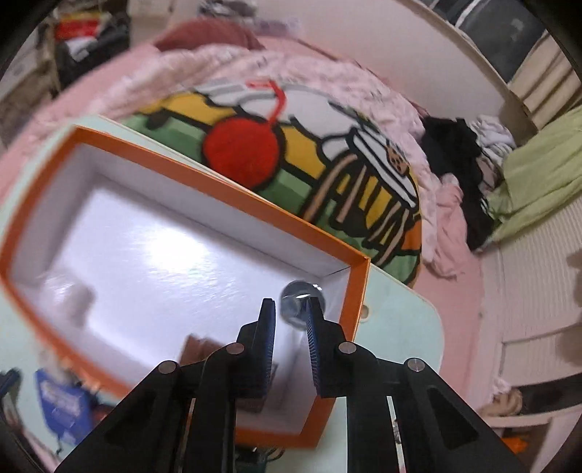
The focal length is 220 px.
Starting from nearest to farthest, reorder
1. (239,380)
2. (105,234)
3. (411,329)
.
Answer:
(239,380)
(105,234)
(411,329)

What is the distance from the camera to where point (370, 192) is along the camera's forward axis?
0.21 m

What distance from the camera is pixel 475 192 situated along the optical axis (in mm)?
591

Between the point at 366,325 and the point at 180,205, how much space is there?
20.1 centimetres

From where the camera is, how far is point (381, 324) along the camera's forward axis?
20.7 centimetres

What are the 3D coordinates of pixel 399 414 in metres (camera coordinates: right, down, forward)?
(0.033, 0.052, 0.048)

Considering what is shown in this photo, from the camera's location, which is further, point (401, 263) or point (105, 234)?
point (401, 263)

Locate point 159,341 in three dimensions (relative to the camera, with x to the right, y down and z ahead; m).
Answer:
(-0.097, 0.070, 0.132)

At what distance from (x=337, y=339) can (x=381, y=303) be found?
161 mm

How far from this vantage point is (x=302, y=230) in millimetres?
151

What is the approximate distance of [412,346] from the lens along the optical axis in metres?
0.21

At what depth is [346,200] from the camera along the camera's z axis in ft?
0.66

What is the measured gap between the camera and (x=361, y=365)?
0.06 metres

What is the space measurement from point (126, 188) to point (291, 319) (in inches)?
7.10

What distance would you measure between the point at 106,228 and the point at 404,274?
307 mm

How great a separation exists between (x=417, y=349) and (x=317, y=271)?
0.518 feet

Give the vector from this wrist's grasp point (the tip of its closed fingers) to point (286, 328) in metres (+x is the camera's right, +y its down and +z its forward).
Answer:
(-0.004, 0.030, 0.043)

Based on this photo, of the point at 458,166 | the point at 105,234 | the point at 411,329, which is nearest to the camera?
the point at 105,234

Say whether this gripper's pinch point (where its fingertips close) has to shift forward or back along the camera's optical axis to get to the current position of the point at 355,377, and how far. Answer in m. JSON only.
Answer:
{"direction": "back", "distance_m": 0.074}

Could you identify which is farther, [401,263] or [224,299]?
[401,263]

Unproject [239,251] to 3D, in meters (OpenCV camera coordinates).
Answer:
(-0.041, 0.005, 0.177)

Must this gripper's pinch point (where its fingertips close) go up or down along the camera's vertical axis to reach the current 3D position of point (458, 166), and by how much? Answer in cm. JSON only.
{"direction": "up", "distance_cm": 33.8}

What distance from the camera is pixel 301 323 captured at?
17.5 cm

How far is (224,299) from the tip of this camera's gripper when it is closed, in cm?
6.0

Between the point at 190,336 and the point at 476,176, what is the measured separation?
100.4 centimetres

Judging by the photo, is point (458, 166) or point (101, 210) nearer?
point (101, 210)

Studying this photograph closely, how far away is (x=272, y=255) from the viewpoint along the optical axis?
0.18m
